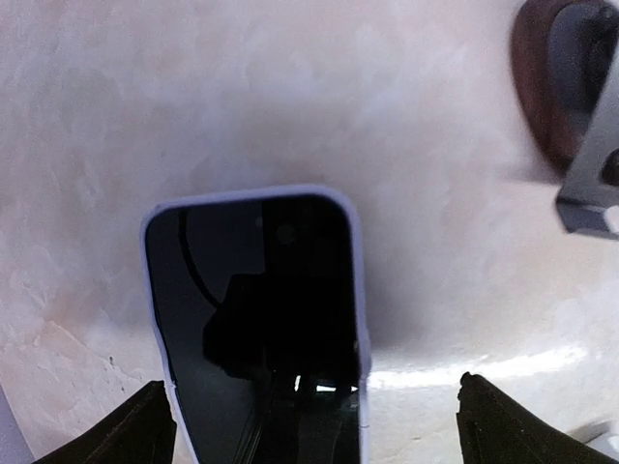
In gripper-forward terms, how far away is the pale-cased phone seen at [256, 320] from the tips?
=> 30 mm
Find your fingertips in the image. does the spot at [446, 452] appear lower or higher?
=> lower
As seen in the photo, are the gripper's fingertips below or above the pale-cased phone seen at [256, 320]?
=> below
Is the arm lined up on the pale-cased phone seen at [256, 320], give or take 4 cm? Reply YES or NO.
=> YES
